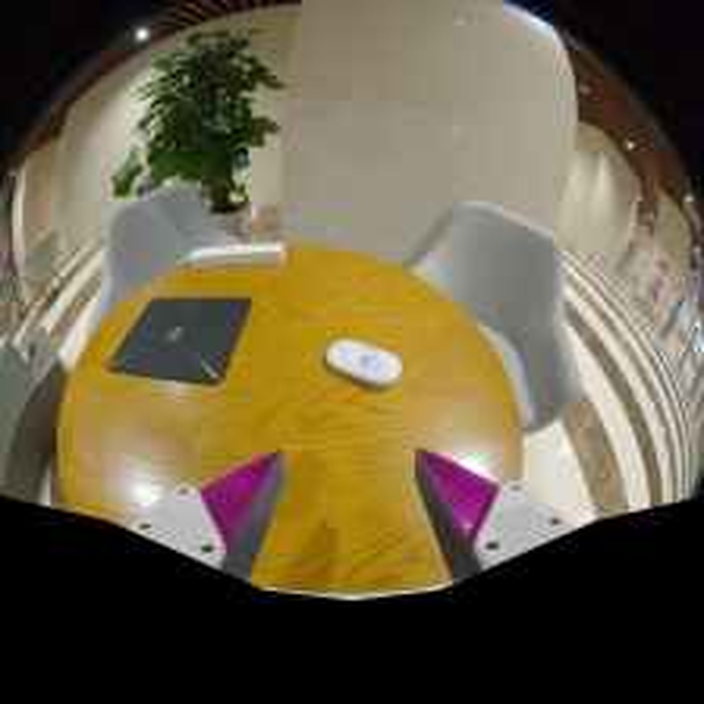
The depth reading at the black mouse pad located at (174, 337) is 39.4 cm.
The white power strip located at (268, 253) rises 3.0 cm from the table.
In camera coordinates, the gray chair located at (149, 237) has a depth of 84.8 cm.
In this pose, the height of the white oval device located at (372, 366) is 2.8 cm.
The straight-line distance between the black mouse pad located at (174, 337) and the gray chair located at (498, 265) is 107.4 cm.
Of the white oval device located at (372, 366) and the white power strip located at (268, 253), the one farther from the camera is the white power strip.
